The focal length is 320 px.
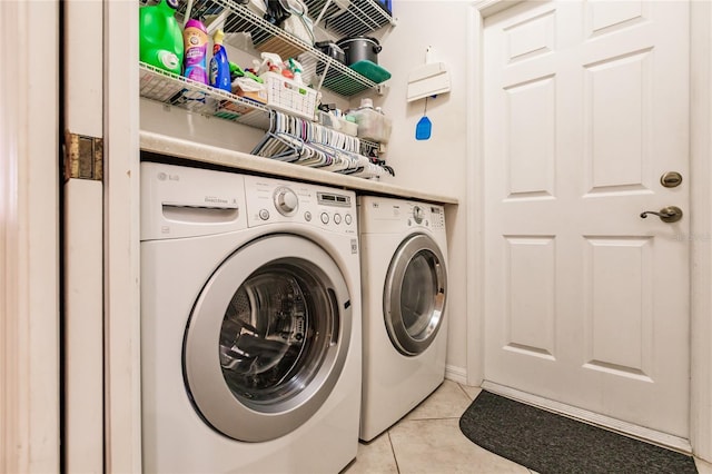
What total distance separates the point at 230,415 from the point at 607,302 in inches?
56.2

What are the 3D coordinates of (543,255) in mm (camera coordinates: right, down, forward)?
(845, 83, 1454)

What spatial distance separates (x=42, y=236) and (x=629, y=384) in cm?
178

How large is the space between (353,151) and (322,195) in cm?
90

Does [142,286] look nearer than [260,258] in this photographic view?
Yes

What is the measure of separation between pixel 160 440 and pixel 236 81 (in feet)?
4.19

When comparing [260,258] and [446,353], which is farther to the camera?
[446,353]

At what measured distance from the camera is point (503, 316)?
5.13 ft

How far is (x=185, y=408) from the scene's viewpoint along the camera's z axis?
0.61 meters

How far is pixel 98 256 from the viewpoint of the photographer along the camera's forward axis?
19.1 inches

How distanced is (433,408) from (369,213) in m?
0.90

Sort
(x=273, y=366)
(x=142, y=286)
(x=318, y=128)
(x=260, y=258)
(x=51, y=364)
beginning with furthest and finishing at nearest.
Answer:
1. (x=318, y=128)
2. (x=273, y=366)
3. (x=260, y=258)
4. (x=142, y=286)
5. (x=51, y=364)

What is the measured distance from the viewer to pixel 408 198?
1410 millimetres

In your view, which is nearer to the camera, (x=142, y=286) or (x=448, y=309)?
(x=142, y=286)

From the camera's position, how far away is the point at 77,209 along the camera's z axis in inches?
18.4

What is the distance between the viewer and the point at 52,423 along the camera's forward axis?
0.46m

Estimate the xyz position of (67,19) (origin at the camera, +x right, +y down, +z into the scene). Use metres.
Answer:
(-0.42, -0.31, 0.47)

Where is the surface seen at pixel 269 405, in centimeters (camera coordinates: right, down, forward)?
(-21, 41, 79)

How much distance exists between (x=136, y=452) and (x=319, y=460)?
0.53 m

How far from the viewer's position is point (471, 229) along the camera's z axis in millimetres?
1604

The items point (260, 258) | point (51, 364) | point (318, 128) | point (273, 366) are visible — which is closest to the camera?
point (51, 364)

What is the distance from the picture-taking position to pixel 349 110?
2.03 meters

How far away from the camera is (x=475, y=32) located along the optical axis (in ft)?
5.26
